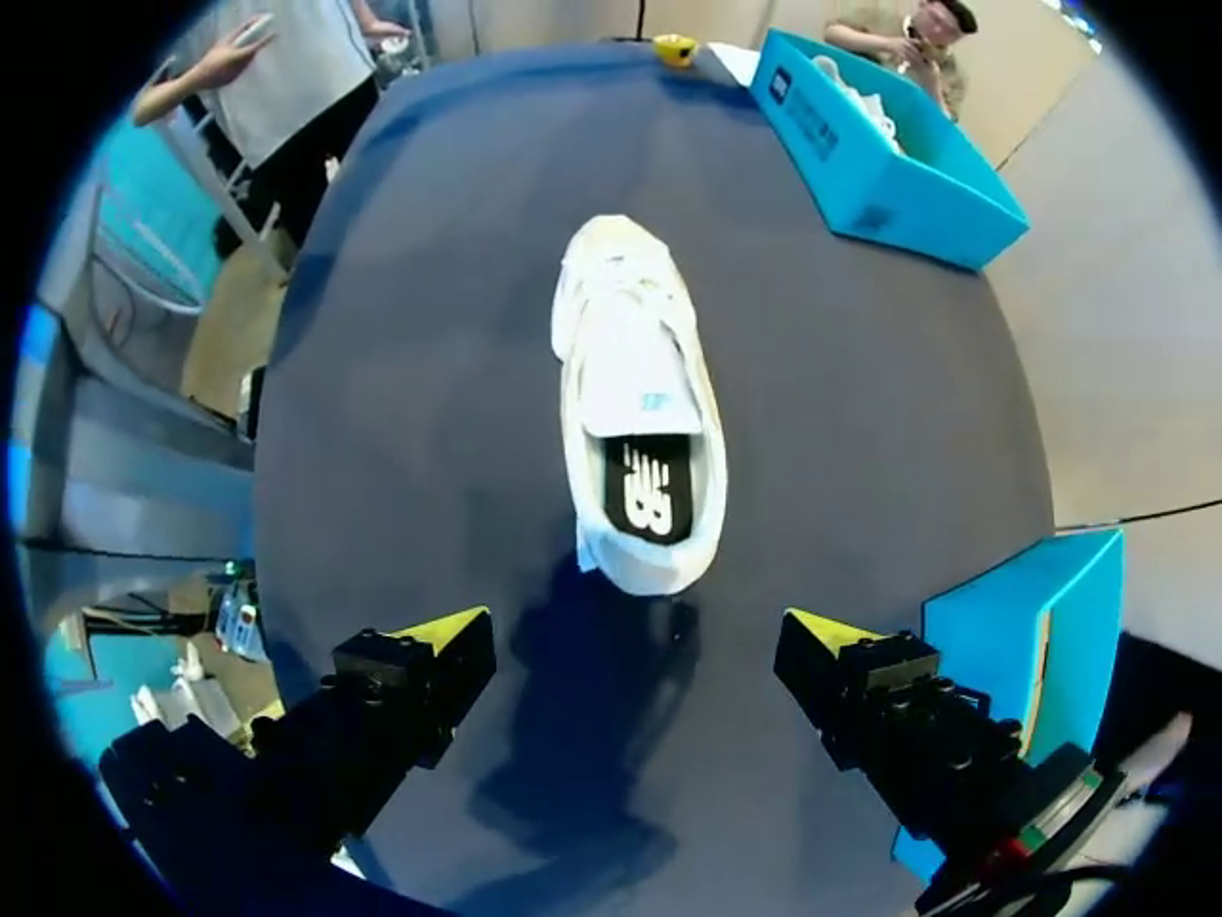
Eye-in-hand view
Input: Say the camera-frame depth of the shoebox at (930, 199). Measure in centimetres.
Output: About 27.5cm.
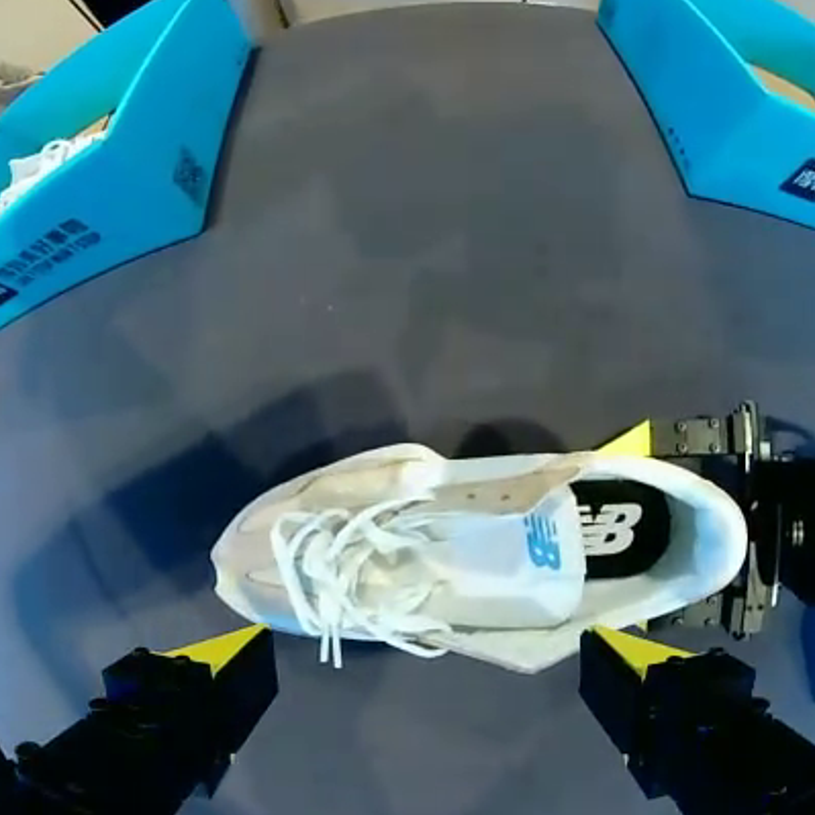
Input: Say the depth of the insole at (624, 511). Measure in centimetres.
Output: About 22.7cm.
